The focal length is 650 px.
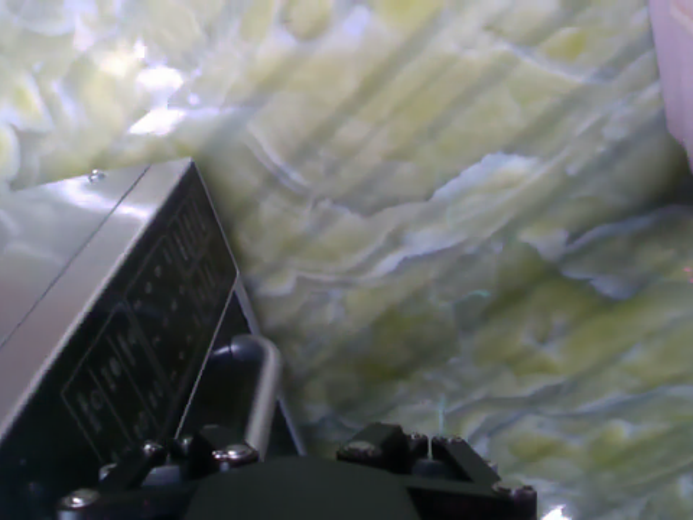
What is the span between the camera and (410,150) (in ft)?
1.232

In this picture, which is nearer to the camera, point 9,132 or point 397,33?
point 397,33

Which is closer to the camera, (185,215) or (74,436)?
(74,436)

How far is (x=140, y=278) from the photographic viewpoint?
27.5 centimetres

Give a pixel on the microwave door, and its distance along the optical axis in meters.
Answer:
(139, 367), 0.261 meters

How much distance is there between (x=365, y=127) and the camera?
370 millimetres

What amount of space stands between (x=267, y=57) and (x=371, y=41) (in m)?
0.057

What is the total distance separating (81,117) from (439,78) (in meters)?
0.208

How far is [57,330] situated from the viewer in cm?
22.5

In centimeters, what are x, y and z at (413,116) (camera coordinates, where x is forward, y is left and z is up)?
(36.5, -3.7, 8.0)

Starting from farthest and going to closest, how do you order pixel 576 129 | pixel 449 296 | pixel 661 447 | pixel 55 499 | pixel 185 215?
pixel 661 447, pixel 449 296, pixel 576 129, pixel 185 215, pixel 55 499

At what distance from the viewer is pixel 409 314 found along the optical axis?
431mm

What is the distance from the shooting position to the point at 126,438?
0.243m

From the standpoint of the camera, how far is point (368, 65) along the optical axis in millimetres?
353

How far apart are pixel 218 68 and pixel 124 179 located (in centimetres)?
8.1

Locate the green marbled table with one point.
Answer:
(451, 247)

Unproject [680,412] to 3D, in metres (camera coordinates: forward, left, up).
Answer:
(0.454, -0.224, -0.102)

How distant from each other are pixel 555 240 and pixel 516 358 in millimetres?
91

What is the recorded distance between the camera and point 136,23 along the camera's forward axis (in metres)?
0.350
